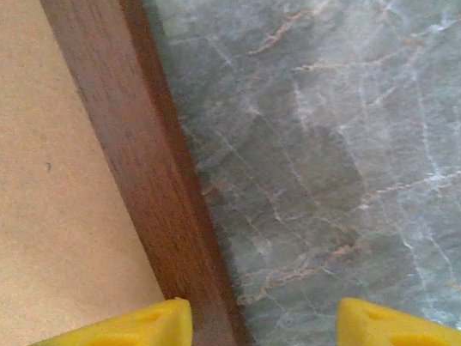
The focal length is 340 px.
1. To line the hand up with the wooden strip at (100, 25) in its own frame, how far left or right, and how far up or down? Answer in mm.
Shift 34 millimeters left and 73 millimeters up.
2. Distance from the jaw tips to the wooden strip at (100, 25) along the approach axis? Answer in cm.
The wooden strip at (100, 25): 0.7 centimeters.
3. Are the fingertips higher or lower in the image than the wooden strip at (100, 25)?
In the image, the fingertips appear lower than the wooden strip at (100, 25).
